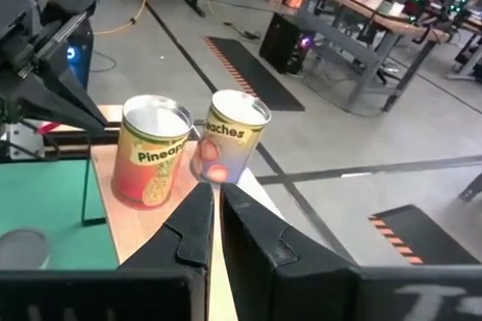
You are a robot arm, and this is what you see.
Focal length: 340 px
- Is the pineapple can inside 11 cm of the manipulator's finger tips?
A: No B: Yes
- A
